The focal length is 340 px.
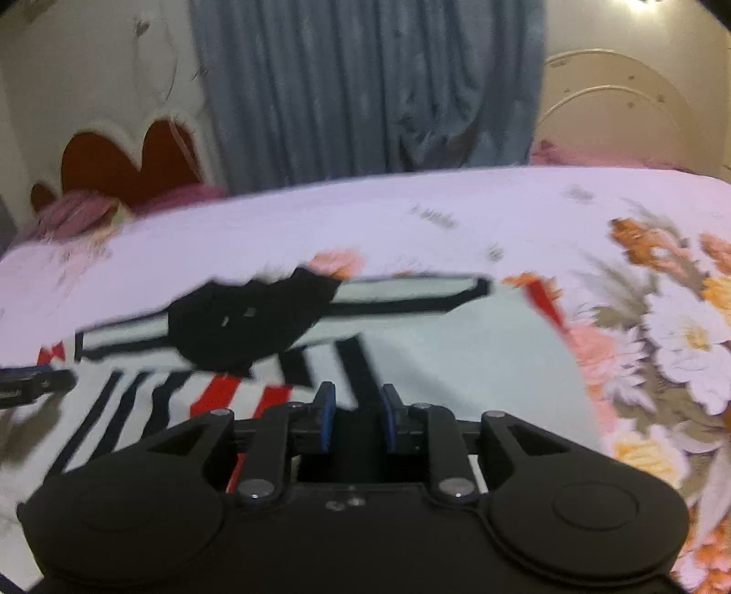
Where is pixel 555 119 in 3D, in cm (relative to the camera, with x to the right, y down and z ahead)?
(94.9, -92.8, 124.7)

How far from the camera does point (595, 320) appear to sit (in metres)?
0.23

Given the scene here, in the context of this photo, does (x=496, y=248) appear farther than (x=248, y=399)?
Yes

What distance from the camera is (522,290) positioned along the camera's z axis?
237 mm

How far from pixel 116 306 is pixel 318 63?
4.297 ft

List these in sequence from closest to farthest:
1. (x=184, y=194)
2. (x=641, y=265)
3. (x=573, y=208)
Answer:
(x=641, y=265) → (x=573, y=208) → (x=184, y=194)

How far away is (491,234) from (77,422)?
1.393 ft

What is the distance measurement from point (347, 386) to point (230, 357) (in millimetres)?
95

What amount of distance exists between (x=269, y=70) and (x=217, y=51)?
27.0 centimetres

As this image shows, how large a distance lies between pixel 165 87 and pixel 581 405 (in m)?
1.85

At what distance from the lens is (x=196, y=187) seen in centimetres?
145.3

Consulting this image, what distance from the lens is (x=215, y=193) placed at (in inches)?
57.04

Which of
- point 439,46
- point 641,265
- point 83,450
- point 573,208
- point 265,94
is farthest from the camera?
point 265,94

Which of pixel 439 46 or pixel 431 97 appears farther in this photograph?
pixel 431 97

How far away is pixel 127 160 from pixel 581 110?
231.6 centimetres

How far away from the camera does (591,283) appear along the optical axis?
25.6cm

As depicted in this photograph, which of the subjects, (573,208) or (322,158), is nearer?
(573,208)

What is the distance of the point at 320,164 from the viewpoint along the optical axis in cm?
141.6

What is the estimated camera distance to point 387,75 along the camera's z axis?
1.15 meters

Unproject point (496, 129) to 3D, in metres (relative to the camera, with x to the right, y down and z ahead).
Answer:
(0.581, -0.775, 1.211)

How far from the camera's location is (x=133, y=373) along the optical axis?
23.3cm

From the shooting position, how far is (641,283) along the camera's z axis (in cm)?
24.3

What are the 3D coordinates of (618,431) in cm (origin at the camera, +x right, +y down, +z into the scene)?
(15.9, 7.4, 15.4)
